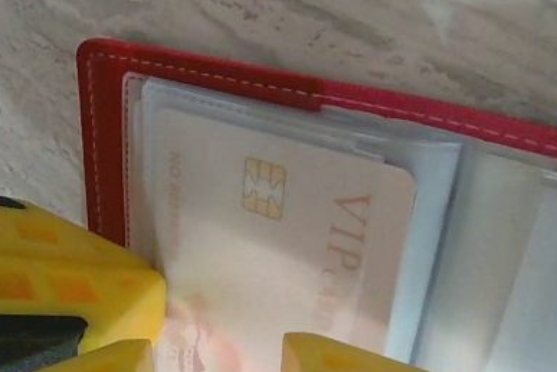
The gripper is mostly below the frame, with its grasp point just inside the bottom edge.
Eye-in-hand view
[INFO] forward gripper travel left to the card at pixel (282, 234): 2.2 cm.
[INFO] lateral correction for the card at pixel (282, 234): Right.
